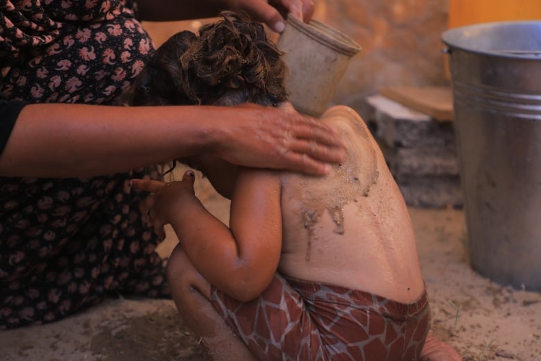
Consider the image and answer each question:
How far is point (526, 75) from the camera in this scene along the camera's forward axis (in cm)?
215

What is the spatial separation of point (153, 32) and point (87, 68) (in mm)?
1722

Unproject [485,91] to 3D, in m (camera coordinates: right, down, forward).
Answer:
(0.67, -0.28, 2.27)

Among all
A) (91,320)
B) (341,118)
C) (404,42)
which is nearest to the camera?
(341,118)

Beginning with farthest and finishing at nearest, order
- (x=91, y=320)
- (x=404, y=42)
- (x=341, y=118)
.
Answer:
(x=404, y=42) → (x=91, y=320) → (x=341, y=118)

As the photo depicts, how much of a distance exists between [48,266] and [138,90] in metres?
0.71

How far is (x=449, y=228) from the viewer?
9.85 feet

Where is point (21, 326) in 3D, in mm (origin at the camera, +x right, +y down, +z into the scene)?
(-741, 434, 2154)

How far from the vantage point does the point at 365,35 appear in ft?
12.3

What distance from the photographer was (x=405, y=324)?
1658 mm

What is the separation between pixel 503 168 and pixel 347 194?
872mm

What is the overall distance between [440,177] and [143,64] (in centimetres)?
168

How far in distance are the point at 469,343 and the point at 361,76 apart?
2029mm

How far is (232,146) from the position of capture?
1.53 metres

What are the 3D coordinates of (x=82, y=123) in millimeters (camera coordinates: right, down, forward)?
(-385, -116, 1489)

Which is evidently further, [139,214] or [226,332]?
[139,214]

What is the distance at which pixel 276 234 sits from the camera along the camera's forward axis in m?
1.56

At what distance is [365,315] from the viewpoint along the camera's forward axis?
161 centimetres

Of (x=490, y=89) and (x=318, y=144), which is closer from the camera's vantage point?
(x=318, y=144)

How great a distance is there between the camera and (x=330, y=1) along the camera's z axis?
372 centimetres

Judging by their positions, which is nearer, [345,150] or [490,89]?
[345,150]

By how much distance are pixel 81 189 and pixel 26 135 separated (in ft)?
1.86

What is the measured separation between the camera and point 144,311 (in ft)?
7.38
